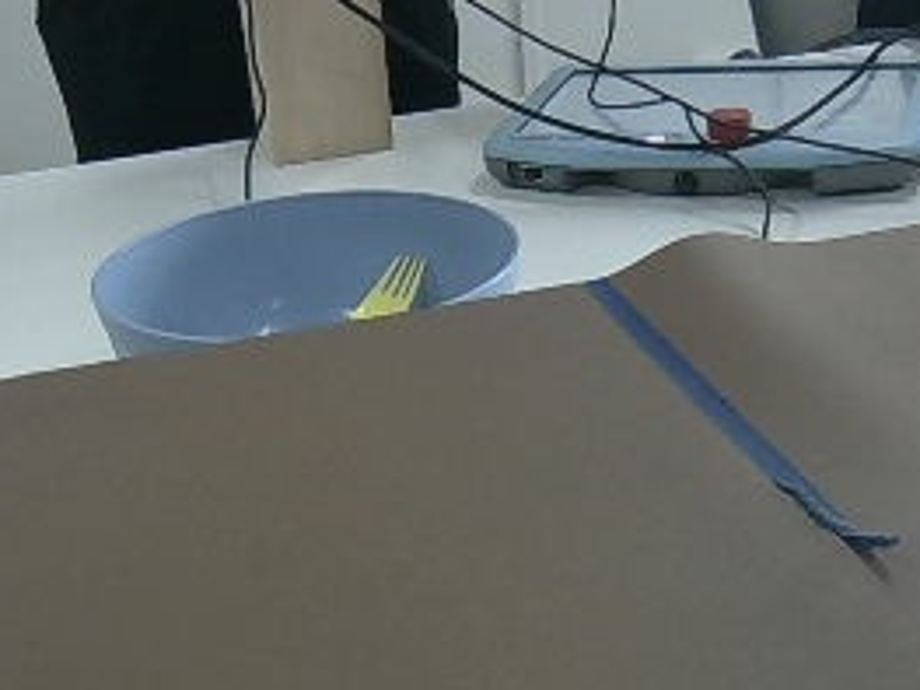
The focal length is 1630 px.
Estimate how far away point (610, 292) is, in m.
0.65
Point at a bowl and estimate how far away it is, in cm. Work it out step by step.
Position in the image: (260, 267)
Endpoints: (92, 297), (510, 227)
Size in the image = sqrt((510 - 92)^2 + (297 - 227)^2) = 424 px
Actual size ≈ 19.6 cm
Depth = focal length * actual size / size in the image = 1630 * 19.6 / 424 = 75.3 cm
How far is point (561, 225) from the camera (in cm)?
102.3
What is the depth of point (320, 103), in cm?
119.3
